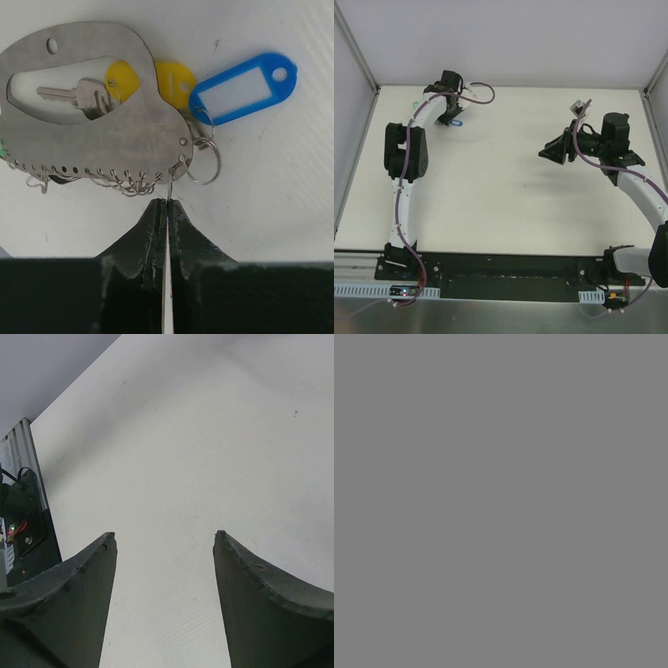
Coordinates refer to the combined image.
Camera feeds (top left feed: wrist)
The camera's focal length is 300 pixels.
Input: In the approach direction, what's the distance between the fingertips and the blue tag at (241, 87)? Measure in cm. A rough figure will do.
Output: 3
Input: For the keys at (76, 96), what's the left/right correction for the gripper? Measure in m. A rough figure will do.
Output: left: 0.05
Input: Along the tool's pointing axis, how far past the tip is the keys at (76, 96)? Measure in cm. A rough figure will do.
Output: 6
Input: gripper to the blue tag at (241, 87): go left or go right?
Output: right
